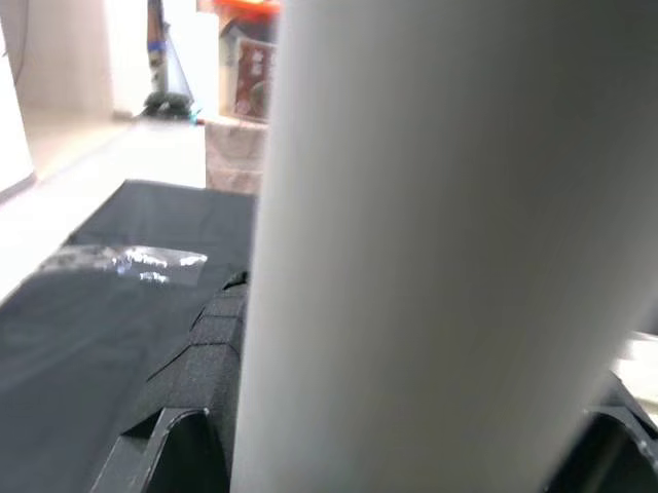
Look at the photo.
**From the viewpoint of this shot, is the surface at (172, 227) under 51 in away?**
yes

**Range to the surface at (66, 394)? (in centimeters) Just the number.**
30.8

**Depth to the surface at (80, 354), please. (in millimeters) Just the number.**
339

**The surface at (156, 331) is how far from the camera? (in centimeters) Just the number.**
37.3

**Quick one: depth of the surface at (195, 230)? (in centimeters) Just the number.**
53.6

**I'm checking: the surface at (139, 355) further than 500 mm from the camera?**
no

